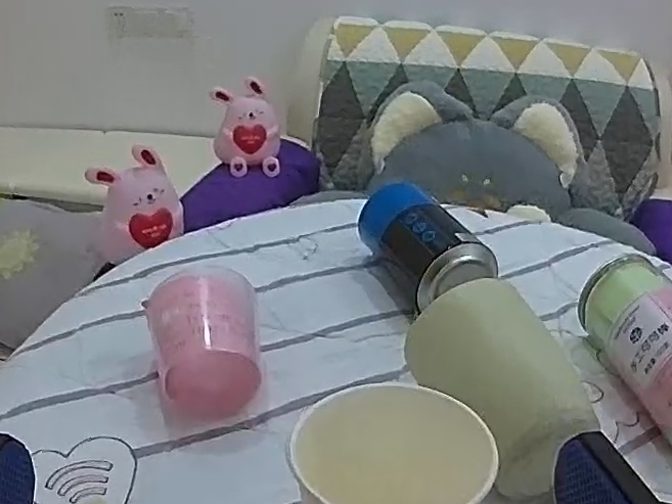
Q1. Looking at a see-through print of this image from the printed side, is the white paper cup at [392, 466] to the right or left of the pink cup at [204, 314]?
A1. Right.

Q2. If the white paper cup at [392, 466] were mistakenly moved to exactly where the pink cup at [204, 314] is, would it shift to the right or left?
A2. Left.

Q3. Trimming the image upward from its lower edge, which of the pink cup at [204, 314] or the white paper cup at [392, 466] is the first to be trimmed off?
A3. The white paper cup.

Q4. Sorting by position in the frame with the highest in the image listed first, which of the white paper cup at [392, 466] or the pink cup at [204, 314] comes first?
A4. The pink cup.

